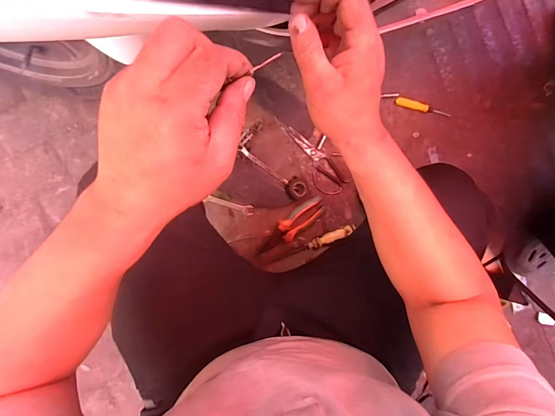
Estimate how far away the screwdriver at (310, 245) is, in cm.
83.9
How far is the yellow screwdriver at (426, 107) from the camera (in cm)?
81.5
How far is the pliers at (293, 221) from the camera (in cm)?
82.5
